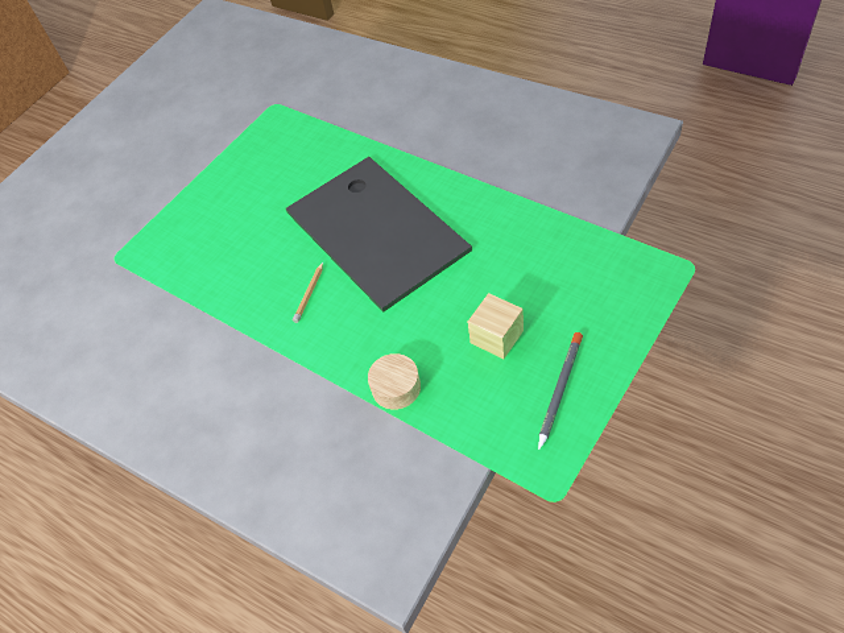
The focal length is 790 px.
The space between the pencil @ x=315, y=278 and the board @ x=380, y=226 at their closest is 12 millimetres.
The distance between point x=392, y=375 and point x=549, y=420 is 171 millimetres.
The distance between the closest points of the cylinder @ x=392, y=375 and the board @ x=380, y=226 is 77 millimetres.
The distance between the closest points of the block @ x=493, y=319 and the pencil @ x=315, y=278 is 204 millimetres.
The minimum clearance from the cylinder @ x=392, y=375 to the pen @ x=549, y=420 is 137 millimetres.
